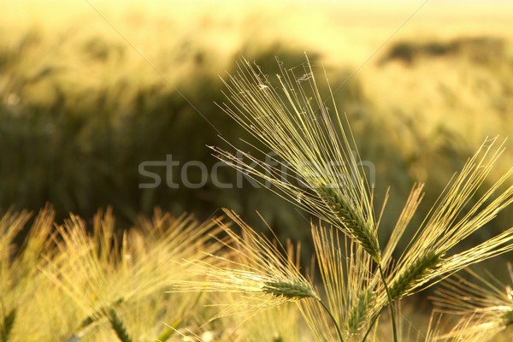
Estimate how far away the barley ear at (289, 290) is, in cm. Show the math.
Opposite edges: (261, 288), (316, 294)
True size: about 4.2 cm
Apparent size = sqrt((316 - 261)^2 + (294 - 288)^2) = 55 px
Focal length: about 2400 px
Depth = focal length * true size / apparent size = 2400 * 4.2 / 55 = 183.3 cm
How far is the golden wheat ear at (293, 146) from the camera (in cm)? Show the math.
Opposite edges: (209, 147), (381, 262)
True size: about 15.5 cm
Apparent size = sqrt((381 - 209)^2 + (262 - 147)^2) = 207 px
Depth = focal length * true size / apparent size = 2400 * 15.5 / 207 = 179.7 cm
